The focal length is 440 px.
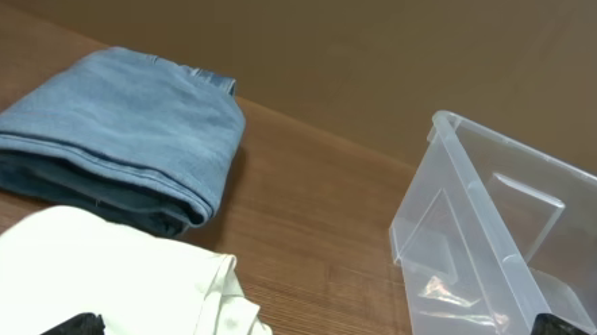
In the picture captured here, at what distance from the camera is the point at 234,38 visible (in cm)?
56.1

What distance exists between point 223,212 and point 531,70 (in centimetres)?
43.1

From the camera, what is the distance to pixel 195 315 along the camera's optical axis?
0.21 metres

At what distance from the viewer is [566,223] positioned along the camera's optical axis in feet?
1.53

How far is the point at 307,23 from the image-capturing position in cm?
54.4

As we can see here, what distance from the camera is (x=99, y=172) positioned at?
0.30 m

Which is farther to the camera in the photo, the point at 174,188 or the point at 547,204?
the point at 547,204

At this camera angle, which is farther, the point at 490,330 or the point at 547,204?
the point at 547,204

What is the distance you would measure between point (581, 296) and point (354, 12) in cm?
42.3

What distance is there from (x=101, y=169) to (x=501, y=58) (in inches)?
18.83

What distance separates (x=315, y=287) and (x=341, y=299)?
0.075 ft

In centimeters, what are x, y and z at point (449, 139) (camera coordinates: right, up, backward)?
(12.4, 2.3, -35.5)

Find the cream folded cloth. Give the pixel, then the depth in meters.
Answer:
(64, 301), 0.197 meters

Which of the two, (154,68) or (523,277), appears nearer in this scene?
(523,277)

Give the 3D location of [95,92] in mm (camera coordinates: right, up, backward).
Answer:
(-176, 65, -390)

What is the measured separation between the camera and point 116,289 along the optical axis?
20.7cm

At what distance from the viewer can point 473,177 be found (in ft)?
0.98

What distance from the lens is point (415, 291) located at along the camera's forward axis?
35.8 centimetres
